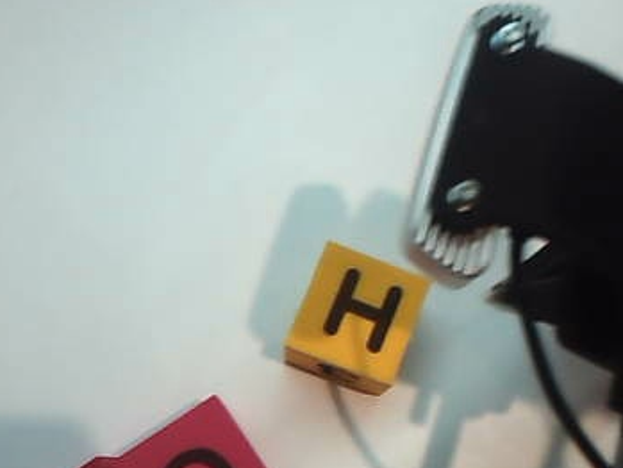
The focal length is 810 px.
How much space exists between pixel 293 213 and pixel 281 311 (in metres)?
0.051

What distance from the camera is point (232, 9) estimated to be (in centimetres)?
44.8

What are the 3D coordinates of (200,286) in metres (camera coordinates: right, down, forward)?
(-0.054, 0.026, 0.404)

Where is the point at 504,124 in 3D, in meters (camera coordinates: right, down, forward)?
(0.049, -0.028, 0.206)

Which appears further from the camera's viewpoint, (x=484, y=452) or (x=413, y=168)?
(x=413, y=168)

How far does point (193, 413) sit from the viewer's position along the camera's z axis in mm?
340

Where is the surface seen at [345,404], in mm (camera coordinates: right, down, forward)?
(16, 83, 388)

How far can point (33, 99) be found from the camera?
1.413 ft

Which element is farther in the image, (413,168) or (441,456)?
(413,168)

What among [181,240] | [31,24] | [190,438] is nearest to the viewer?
[190,438]

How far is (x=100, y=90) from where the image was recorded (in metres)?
0.433

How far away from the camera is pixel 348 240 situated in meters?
0.412

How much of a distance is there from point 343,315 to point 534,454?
0.124m

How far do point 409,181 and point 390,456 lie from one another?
141 millimetres

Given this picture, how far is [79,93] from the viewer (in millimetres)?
432

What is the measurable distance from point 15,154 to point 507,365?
26.5 centimetres

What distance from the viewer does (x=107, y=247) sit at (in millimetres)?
409

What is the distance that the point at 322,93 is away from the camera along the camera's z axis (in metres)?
0.435

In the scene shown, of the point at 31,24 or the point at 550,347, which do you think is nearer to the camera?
the point at 550,347

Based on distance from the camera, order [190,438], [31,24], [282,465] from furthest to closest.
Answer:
[31,24], [282,465], [190,438]

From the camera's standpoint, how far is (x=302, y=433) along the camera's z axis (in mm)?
384

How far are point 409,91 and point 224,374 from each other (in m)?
0.177

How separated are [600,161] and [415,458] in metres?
0.217
